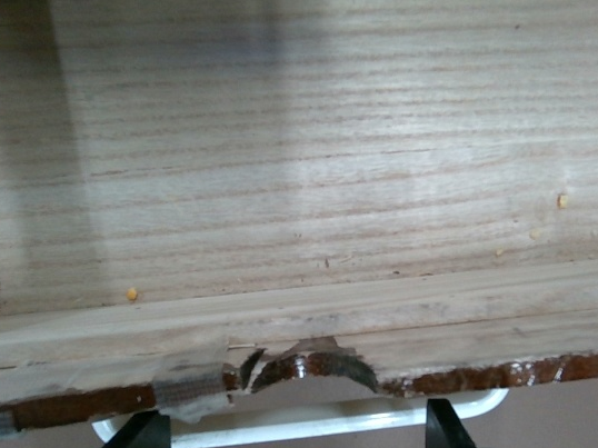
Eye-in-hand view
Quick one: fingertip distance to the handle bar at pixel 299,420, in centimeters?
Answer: 2.4
